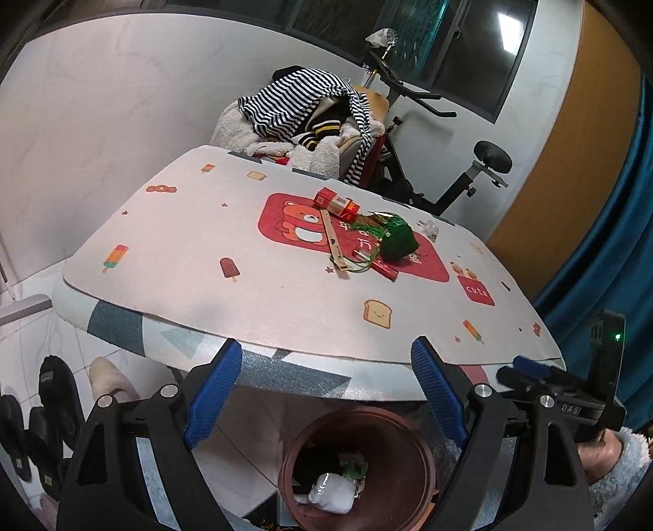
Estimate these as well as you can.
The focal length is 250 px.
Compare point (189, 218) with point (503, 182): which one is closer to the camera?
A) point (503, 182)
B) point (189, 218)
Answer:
B
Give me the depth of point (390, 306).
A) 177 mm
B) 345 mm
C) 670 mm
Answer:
B
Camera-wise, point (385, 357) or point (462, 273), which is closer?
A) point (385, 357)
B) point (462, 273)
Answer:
A
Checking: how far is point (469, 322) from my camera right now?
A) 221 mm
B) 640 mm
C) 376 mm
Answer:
C
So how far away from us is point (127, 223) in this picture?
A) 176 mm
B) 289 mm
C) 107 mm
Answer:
B
